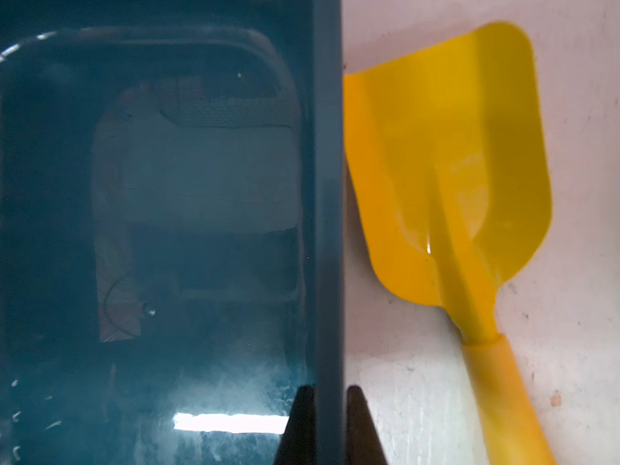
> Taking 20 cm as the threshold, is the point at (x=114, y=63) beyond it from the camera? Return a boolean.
false
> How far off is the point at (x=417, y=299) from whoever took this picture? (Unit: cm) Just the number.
11.5
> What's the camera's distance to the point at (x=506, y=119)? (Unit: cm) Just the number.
10.6
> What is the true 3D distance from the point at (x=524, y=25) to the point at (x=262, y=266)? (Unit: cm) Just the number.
13.8
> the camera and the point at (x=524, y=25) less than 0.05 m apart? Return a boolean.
false
